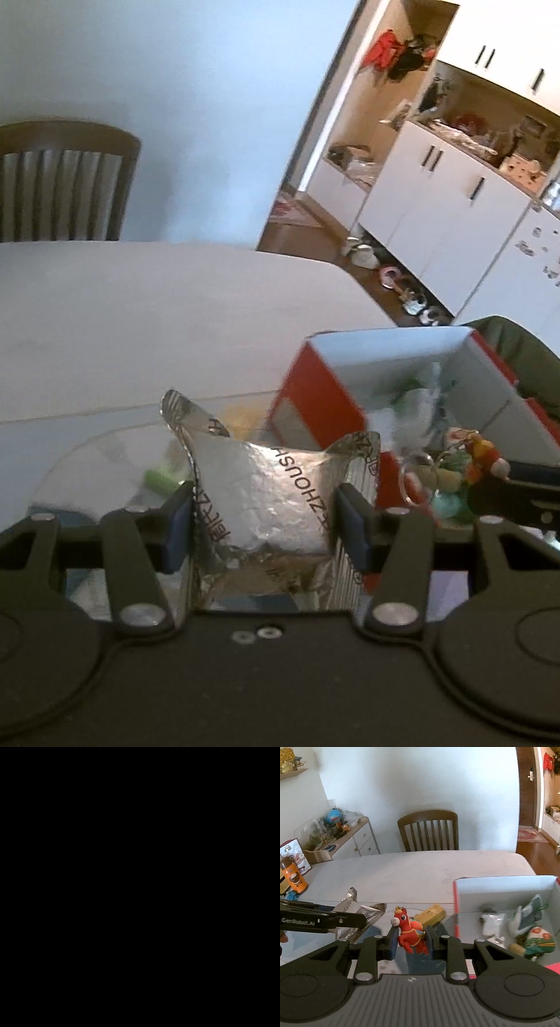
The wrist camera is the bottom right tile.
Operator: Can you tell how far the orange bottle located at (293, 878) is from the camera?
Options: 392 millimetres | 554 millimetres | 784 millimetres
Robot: 554 millimetres
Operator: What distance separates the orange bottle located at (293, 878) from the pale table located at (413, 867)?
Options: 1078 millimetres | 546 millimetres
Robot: 546 millimetres
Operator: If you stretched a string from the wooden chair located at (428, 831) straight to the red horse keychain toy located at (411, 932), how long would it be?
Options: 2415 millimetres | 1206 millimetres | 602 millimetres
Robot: 1206 millimetres
